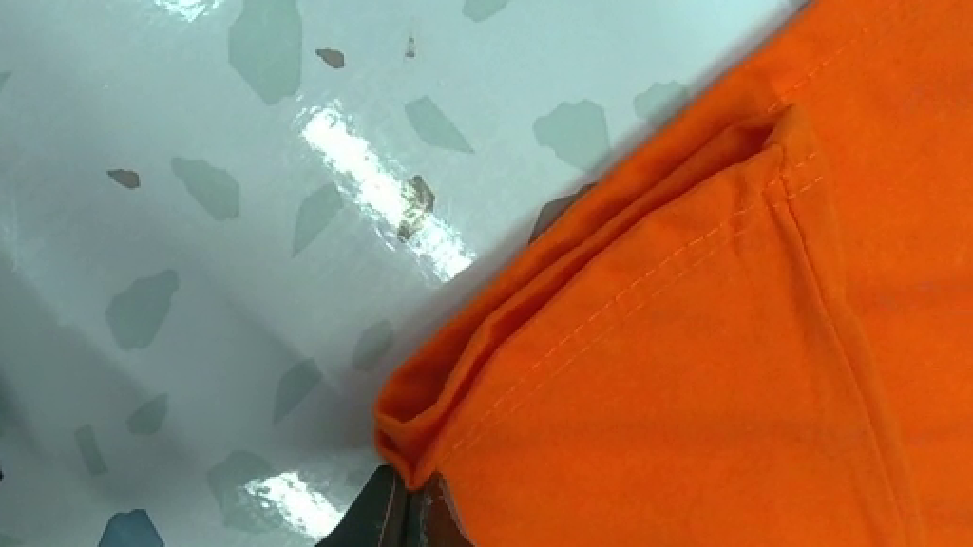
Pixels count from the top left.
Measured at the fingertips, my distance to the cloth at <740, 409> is 3.3 in.
